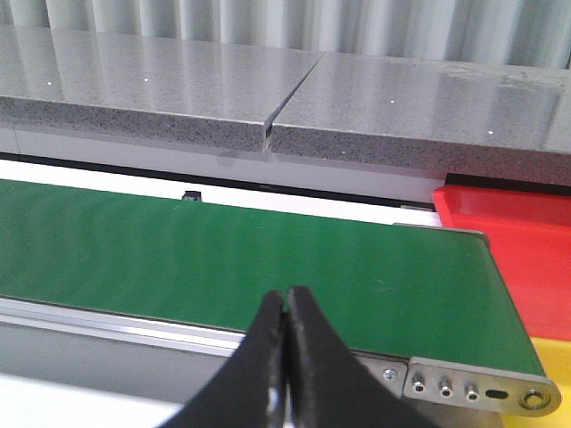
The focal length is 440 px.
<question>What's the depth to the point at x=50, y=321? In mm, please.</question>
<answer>278</answer>
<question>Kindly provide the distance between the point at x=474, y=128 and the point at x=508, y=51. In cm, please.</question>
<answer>57.8</answer>
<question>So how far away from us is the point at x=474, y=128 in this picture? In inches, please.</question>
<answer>21.4</answer>
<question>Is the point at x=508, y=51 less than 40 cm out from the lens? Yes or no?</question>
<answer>No.</answer>
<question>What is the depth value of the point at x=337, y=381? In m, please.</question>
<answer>0.073</answer>
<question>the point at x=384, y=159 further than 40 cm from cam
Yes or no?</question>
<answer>Yes.</answer>
